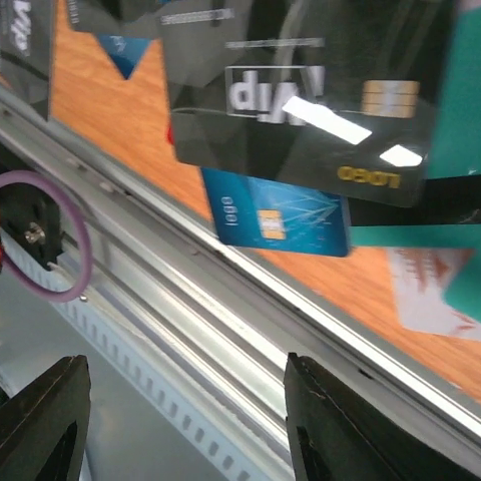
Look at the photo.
Prompt: Which direction, left or right as seen by the camera, moves the black VIP credit card @ x=353, y=69 horizontally farther from the blue card @ x=258, y=212?
Response: right

Prompt: Would taping a card over the right half of the image leave the black VIP credit card @ x=353, y=69 mostly uncovered?
Response: no

Prompt: Suppose the image is rotated 180 degrees. Which of the blue card @ x=258, y=212 or the black VIP credit card @ x=353, y=69 would end up nearer the top edge?
Response: the blue card

